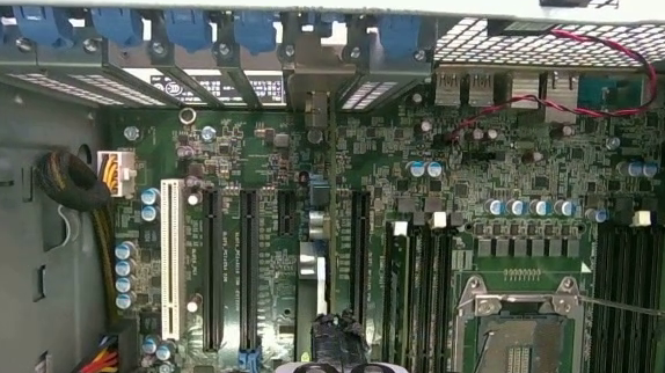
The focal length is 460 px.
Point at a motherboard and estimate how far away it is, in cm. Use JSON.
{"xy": [462, 243], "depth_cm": 25.9}
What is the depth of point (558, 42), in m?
0.177
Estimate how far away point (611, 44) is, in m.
0.143
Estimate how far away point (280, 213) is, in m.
0.252
